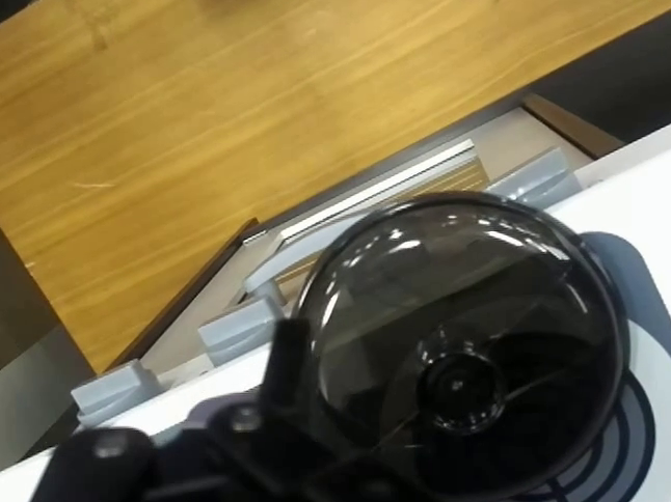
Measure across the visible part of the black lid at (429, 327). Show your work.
Real size ≈ 11.9 cm
Opposite edges: (310, 274), (611, 408)
Size in the image = √((611 − 310)² + (408 − 274)²) = 329 px
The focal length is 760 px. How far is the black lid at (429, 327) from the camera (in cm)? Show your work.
Distance = focal length × real size ÷ size in the image = 760 × 11.9 ÷ 329 = 27.5 cm
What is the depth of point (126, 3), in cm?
75.6
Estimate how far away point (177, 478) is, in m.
0.11
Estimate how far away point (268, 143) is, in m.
0.79
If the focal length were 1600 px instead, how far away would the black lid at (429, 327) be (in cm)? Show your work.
Distance = focal length × real size ÷ size in the image = 1600 × 11.9 ÷ 329 = 57.9 cm
